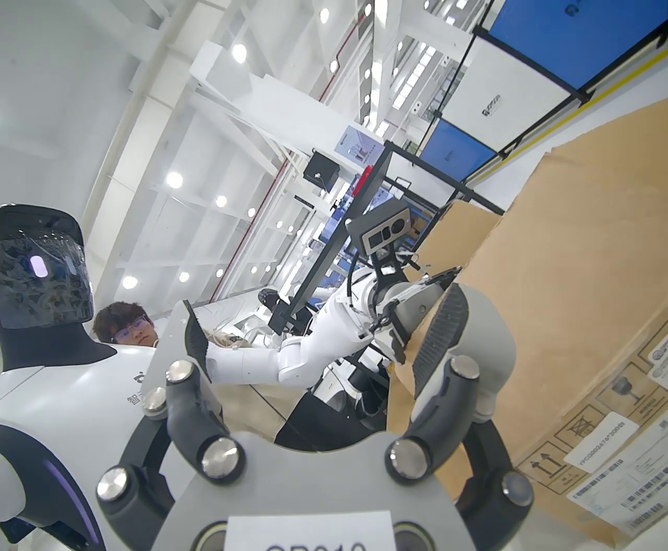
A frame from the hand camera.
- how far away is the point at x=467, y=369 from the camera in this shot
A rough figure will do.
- approx. 7 cm
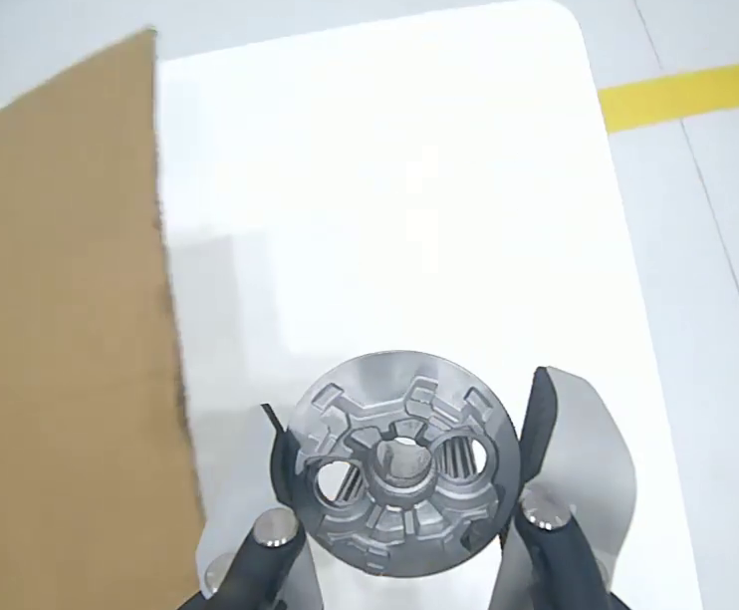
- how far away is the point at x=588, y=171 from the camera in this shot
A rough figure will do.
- approx. 35 cm
